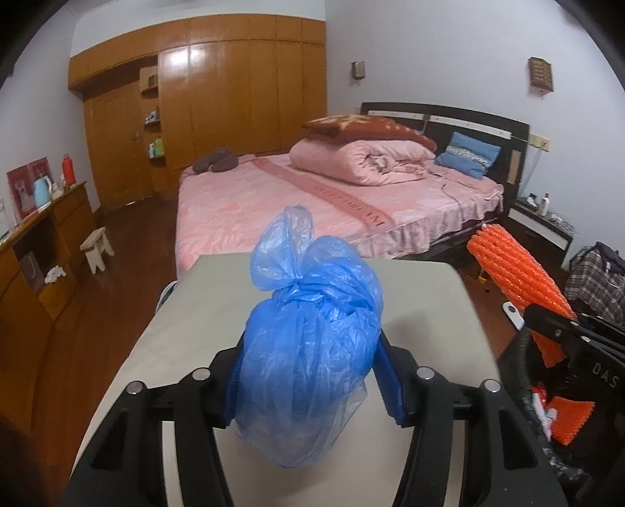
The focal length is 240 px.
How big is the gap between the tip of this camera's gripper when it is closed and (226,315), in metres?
0.270

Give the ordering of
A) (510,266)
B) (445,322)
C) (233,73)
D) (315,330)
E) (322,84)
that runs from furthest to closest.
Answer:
(322,84), (233,73), (445,322), (510,266), (315,330)

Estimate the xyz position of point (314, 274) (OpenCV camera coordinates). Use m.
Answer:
(0.001, 0.004, 0.112)

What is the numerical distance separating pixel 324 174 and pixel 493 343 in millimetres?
1194

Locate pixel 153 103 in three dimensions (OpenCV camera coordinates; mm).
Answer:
(-2004, -2042, 1981)

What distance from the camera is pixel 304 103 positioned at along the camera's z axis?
278.3cm

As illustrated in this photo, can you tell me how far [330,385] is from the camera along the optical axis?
7.3 cm

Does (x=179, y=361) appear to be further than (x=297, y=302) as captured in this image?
Yes

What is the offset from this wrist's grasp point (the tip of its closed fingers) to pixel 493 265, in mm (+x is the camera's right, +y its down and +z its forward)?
(142, -34, 19)

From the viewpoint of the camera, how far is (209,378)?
2.71 inches

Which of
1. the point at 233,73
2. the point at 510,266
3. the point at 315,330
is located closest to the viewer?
the point at 315,330

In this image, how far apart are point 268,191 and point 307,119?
101.80 inches

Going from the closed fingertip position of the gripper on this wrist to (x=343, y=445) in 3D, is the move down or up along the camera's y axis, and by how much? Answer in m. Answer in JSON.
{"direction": "down", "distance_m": 0.155}

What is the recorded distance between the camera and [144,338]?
306 millimetres

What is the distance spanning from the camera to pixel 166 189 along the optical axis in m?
2.659

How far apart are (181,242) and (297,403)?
29.42 inches

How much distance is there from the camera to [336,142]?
1009 millimetres

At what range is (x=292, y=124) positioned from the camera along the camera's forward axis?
289.1 cm

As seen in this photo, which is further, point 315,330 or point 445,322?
point 445,322

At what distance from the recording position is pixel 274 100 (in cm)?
257.9

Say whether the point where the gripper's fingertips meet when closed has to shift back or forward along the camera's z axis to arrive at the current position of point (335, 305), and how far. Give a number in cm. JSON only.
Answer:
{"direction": "back", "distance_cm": 2.9}

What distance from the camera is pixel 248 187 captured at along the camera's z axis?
112.7 centimetres

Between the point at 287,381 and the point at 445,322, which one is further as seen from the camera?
the point at 445,322

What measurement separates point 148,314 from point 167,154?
87.95 inches

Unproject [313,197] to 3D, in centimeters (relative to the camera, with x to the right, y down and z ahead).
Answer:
(0.1, -28.1, 95.9)

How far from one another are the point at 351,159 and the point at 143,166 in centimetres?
309.3

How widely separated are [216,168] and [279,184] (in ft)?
2.291
